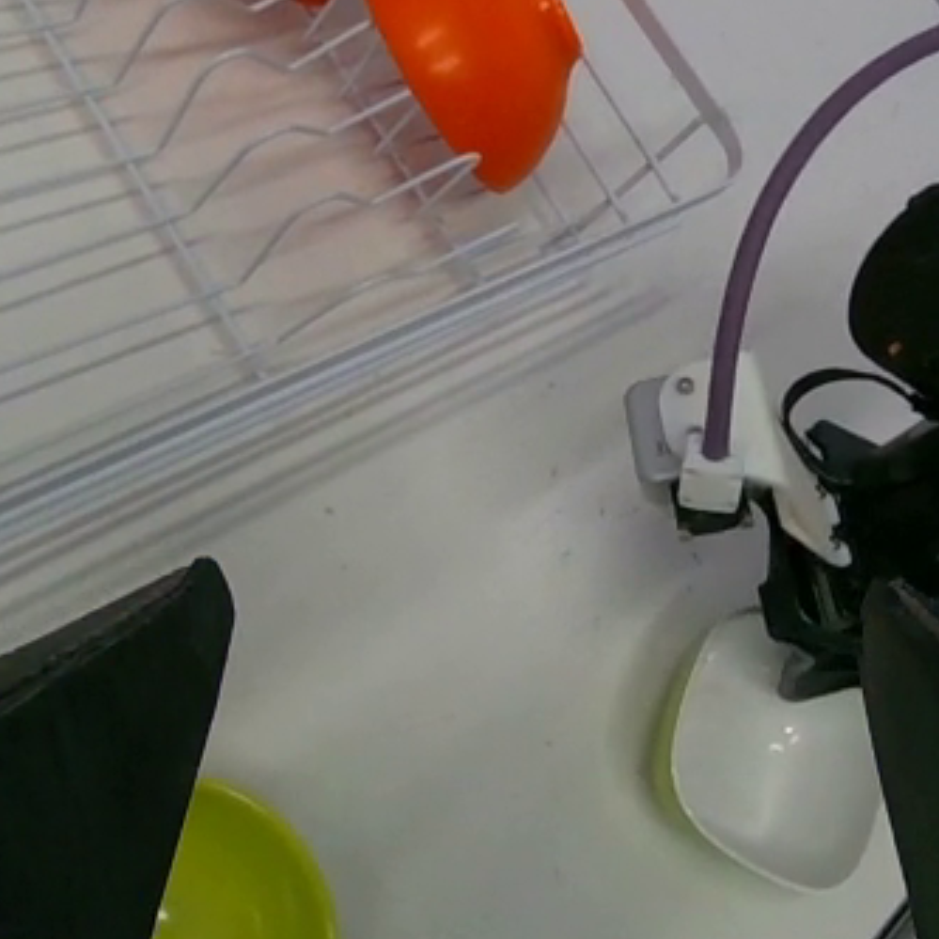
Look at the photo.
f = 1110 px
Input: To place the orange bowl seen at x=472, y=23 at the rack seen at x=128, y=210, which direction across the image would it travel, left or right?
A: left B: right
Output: A
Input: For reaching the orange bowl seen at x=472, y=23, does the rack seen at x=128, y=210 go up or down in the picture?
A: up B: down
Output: A
